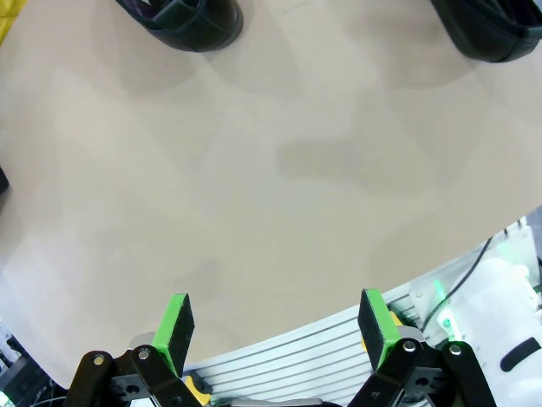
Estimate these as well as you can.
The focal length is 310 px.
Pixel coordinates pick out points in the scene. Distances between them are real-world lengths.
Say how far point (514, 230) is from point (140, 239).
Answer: About 55 centimeters.
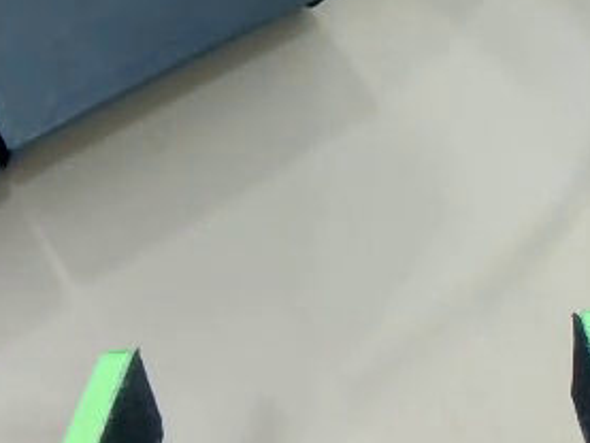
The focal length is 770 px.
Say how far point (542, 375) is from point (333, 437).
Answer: About 14 centimeters.
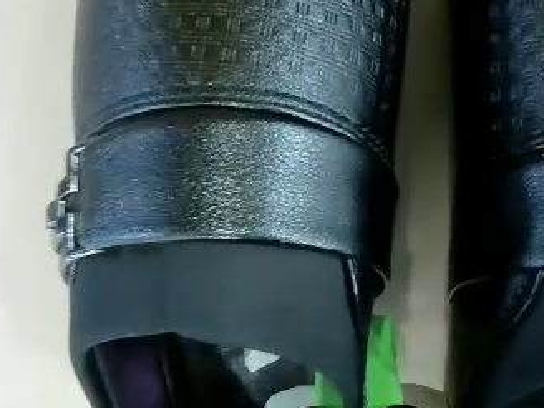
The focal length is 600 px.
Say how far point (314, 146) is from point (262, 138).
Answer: About 1 centimeter.
